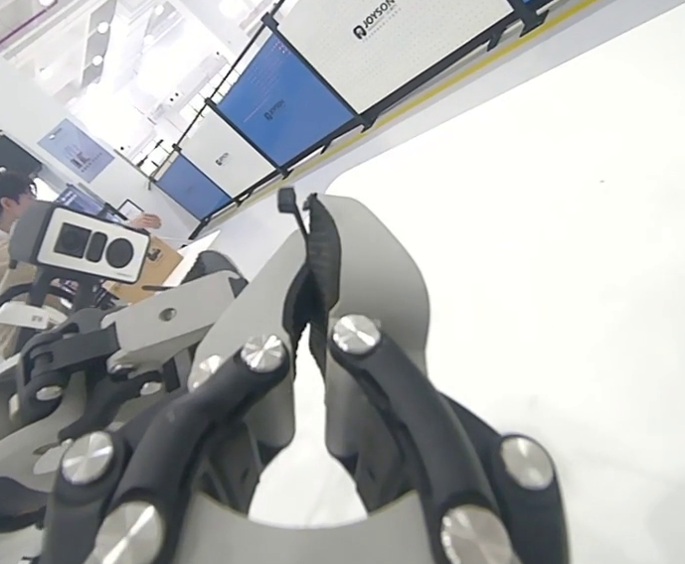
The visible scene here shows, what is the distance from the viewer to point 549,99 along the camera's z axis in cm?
45.8

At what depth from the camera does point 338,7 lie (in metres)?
2.492

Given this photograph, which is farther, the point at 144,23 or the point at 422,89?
the point at 144,23

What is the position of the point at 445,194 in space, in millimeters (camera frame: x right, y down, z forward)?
(117, -101, 495)

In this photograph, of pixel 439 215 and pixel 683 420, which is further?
pixel 439 215

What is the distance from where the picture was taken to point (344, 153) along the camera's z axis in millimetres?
3093

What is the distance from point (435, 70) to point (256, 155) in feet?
5.958

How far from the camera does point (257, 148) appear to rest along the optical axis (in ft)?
12.449

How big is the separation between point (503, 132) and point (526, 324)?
0.267 metres

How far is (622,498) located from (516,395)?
0.076 metres

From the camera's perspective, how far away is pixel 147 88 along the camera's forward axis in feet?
21.807

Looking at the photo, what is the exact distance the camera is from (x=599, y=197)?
33.0 centimetres

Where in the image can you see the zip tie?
(291, 202)

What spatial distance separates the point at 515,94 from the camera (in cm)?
52.0

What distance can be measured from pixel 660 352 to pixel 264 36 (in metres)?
3.203

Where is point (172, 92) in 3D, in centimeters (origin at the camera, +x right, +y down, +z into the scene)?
(-269.0, -307.3, 676.2)

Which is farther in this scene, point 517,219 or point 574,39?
point 574,39

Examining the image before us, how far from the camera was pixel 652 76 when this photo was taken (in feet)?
1.197
